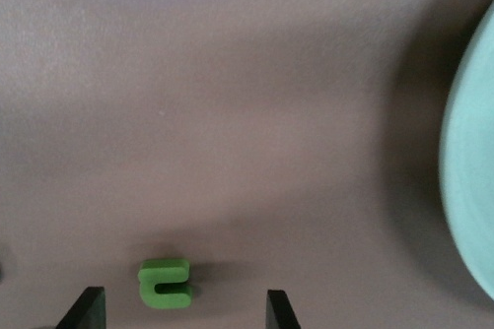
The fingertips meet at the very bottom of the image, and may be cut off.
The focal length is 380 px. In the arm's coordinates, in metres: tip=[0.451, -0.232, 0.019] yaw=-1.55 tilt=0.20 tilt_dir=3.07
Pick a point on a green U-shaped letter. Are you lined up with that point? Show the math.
Green U-shaped letter: at (164, 284)
Where the gripper would land: (188, 292)
Offset right in the image ≈ -0.012 m
Offset up in the image ≈ 0.001 m
Image right, in the arm's axes = (cos(yaw), sin(yaw)) = (cos(-1.55), sin(-1.55)) = (0.021, -1.000)
Image up, in the arm's axes = (-sin(yaw), cos(yaw)) = (1.000, 0.021)
Move = offset right × image right + offset up × image up = -0.012 × (0.021, -1.000) + 0.001 × (1.000, 0.021) = (0.001, 0.012) m
Goal = tip + move = (0.451, -0.232) + (0.001, 0.012) = (0.452, -0.220) m
Distance to move = √(0.001² + 0.012²) = 0.012 m
Lined up (within 0.02 m)? 0.012 < 0.02, so yes
